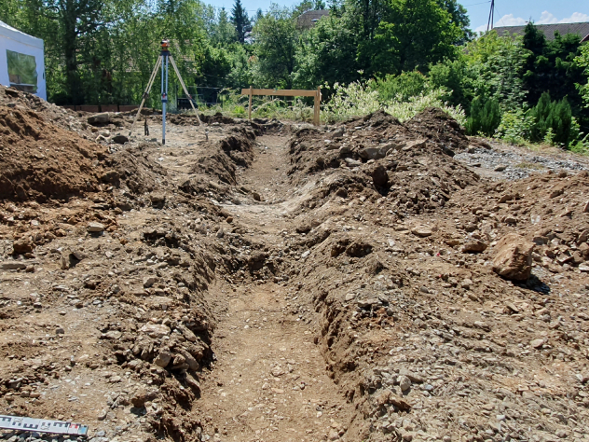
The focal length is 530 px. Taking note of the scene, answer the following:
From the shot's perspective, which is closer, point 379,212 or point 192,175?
point 379,212

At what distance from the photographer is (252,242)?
6392 millimetres

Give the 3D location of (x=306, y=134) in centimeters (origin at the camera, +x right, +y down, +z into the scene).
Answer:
(28, -220, 1365)

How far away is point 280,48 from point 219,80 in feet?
16.9

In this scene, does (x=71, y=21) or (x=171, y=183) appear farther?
(x=71, y=21)

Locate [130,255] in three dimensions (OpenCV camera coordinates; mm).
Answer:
(-1507, 313, 4796)

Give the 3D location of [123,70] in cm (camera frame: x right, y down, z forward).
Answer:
(-804, -707, 2450)

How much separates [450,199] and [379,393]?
4623mm

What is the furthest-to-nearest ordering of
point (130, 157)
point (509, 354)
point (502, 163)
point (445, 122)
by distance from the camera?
point (445, 122)
point (502, 163)
point (130, 157)
point (509, 354)

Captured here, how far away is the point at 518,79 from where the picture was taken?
2676 cm

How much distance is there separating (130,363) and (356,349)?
1.58 meters

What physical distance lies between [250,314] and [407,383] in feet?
6.79

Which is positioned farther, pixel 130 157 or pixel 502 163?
pixel 502 163

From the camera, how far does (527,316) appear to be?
4324 mm

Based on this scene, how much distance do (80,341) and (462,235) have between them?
4.19 meters

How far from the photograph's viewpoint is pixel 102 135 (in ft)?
36.5

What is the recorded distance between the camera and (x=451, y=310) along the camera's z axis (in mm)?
4286

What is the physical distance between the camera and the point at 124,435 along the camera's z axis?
2770mm

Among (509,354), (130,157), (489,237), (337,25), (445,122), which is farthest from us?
(337,25)

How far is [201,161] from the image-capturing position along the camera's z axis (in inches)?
373

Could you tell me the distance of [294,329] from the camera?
476cm

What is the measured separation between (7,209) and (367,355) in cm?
426

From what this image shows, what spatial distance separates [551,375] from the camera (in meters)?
3.56
